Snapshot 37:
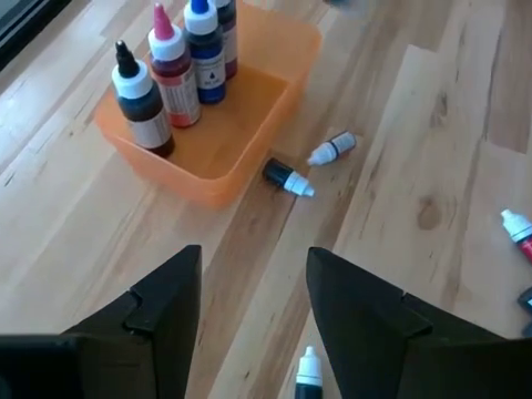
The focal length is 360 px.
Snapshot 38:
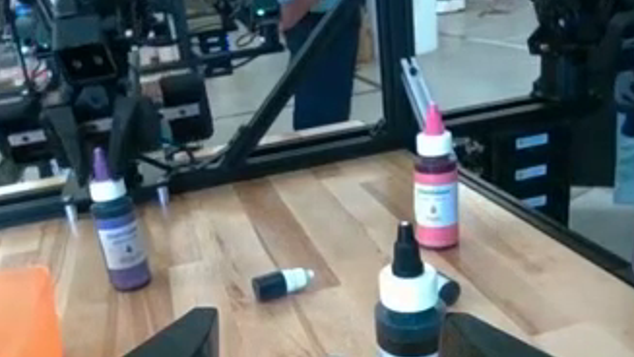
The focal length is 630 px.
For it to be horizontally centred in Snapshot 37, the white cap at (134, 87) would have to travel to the right.
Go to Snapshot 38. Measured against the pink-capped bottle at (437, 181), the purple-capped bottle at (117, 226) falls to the left in the image.
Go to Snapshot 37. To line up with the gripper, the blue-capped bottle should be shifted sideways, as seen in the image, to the right.
